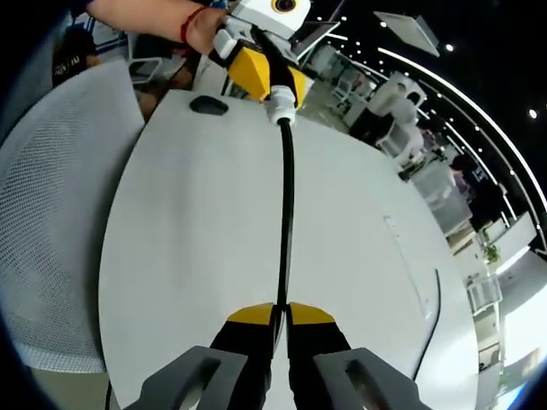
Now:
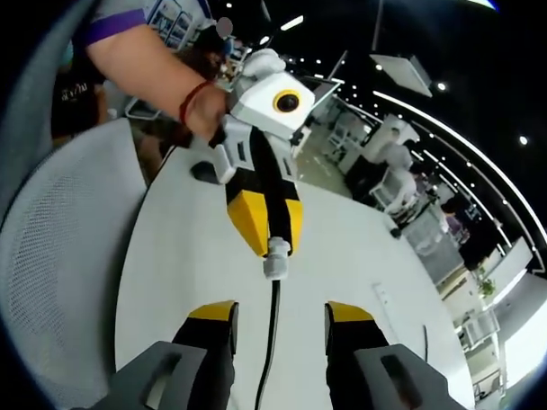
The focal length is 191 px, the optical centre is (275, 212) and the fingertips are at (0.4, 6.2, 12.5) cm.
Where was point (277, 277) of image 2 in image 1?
[284, 114]
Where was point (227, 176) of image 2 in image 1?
[228, 46]
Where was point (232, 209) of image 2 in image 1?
[234, 65]
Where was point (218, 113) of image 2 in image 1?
[219, 18]
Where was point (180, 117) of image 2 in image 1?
[181, 36]
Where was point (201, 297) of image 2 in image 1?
[200, 229]
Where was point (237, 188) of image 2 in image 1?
[239, 48]
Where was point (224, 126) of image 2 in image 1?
[225, 21]
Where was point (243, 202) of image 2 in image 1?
[245, 55]
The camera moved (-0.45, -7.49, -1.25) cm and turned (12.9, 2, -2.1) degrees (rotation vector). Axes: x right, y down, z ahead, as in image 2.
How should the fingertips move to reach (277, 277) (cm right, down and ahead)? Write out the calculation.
Match in image 1: (284, 114)
Lens distortion: too large to triangulate
Estimated depth ≈ 12.4 cm
Right of the camera ≈ 0.1 cm
Down from the camera ≈ 4.4 cm
From the fingertips = (right, down, depth) − fingertips = (0.1, 4.4, 12.4) − (0.4, 6.2, 12.5) = (-0.3, -1.8, -0.1) cm
Between the fingers? maybe
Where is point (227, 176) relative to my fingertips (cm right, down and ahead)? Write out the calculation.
Match in image 1: (228, 46)
Lens distortion: too large to triangulate
Estimated depth ≈ 14.6 cm
Right of the camera = (x − centre x) × depth / focal length = (227 − 275) × 14.6 / 191 = -3.7 cm
Down from the camera = (y − centre y) × depth / focal length = (176 − 212) × 14.6 / 191 = -2.8 cm
From the fingertips = (right, down, depth) − fingertips = (-3.7, -2.8, 14.6) − (0.4, 6.2, 12.5) = (-4.1, -9.0, 2.1) cm
Between the fingers? no
